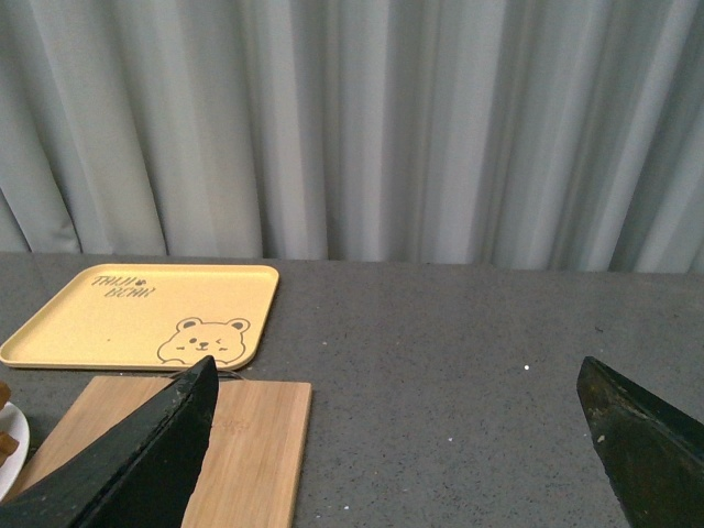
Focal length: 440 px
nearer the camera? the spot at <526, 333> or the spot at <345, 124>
The closer one is the spot at <526, 333>.
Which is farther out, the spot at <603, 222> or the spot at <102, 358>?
My answer is the spot at <603, 222>.
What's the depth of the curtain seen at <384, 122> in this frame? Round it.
Around 63 centimetres.
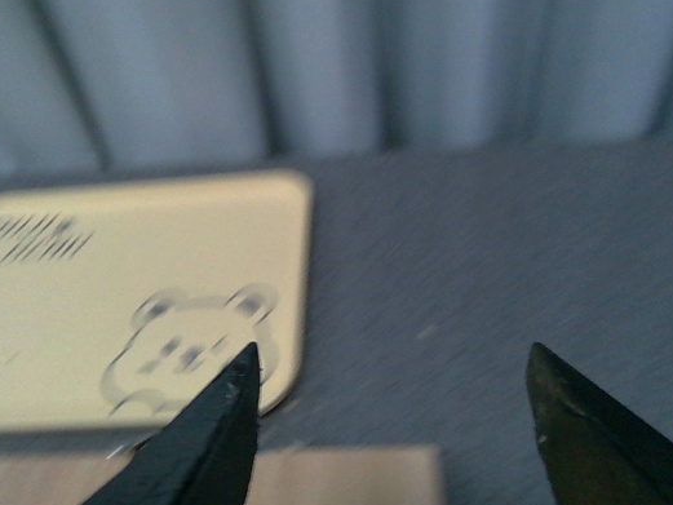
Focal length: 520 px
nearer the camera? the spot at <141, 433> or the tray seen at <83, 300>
The closer one is the spot at <141, 433>.
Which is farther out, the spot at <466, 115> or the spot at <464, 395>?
My answer is the spot at <466, 115>.
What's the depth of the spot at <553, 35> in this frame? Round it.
Around 40 centimetres.
